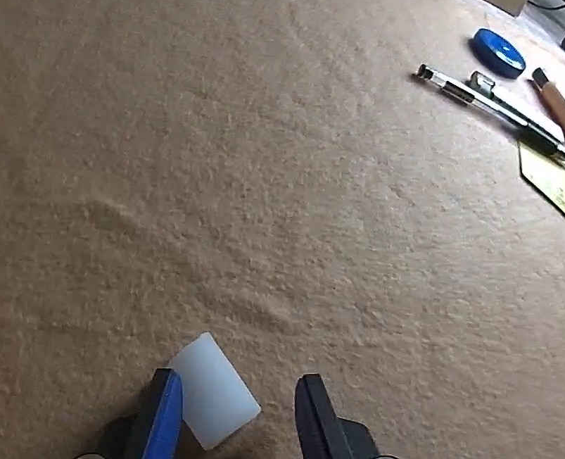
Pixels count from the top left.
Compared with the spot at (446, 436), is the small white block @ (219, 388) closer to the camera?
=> yes
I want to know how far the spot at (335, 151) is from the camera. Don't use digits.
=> twenty centimetres
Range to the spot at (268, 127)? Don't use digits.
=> nineteen centimetres
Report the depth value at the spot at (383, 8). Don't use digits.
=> twenty-nine centimetres
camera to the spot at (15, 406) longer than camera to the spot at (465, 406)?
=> no
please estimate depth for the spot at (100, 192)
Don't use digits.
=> fifteen centimetres
